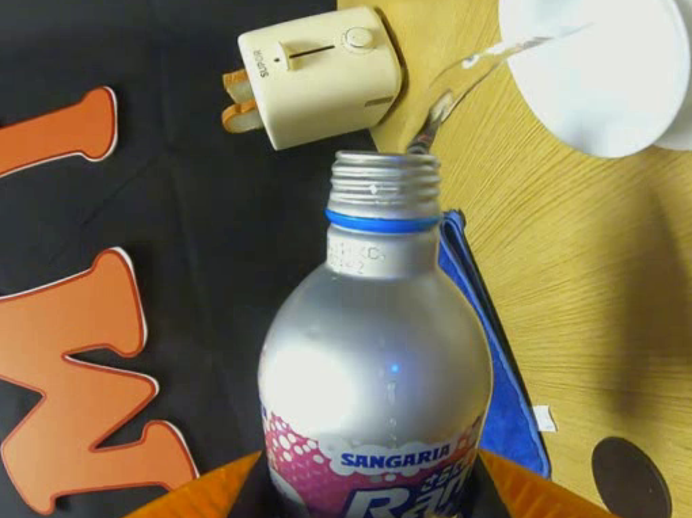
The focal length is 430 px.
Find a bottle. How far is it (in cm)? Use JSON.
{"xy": [372, 354], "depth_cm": 8.9}
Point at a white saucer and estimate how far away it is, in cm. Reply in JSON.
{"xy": [685, 137], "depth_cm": 10.8}
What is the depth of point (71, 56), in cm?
42.7
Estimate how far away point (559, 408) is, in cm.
29.1
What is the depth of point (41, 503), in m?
0.394
